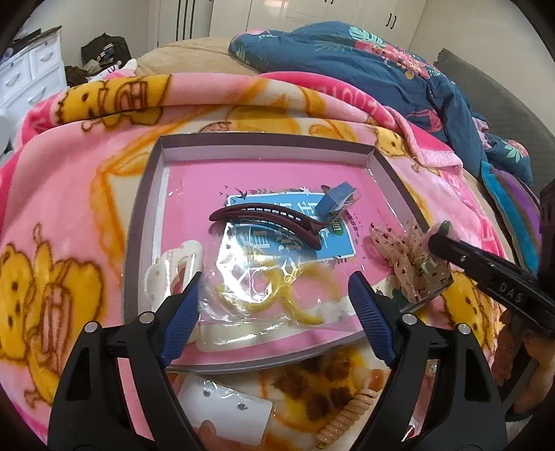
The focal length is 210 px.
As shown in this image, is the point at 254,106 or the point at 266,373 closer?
the point at 266,373

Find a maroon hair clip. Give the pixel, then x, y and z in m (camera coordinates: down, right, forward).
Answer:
[266,216], at (-0.004, -0.009, 0.191)

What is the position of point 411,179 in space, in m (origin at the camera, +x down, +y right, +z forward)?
(-0.076, 0.242, 0.325)

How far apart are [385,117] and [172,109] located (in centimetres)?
43.4

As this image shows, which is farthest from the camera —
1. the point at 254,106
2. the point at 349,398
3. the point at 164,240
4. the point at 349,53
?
the point at 349,53

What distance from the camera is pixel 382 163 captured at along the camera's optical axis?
0.931 ft

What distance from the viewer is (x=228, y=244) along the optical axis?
0.187m

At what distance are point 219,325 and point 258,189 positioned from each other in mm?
147

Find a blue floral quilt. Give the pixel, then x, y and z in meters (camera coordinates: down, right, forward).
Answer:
(365, 58), at (-0.399, 0.216, 0.378)

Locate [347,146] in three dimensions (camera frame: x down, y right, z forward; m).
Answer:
(-0.108, 0.101, 0.285)

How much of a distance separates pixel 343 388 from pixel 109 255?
0.775ft

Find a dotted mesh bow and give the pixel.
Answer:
(405, 263)

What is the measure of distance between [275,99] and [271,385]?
1.246ft

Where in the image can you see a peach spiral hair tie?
[350, 417]

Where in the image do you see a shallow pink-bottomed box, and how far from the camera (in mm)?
(263,143), 252 mm

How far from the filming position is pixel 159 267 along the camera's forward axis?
133mm

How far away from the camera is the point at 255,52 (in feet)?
1.653

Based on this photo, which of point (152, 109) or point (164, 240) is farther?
point (152, 109)

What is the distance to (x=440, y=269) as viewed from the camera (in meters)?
0.170

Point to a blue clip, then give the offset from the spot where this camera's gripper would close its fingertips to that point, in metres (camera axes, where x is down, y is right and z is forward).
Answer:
(334, 201), offset (-0.054, 0.056, 0.073)

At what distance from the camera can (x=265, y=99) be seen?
1.019 ft

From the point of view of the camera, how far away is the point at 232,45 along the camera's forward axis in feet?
2.053

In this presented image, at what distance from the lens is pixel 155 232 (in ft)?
0.582
